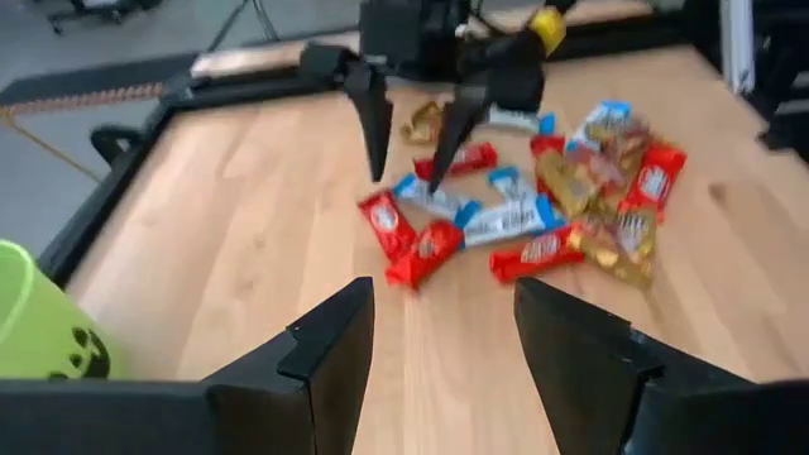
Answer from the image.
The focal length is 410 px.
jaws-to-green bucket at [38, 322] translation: left by 25 cm; down by 9 cm; forward by 13 cm
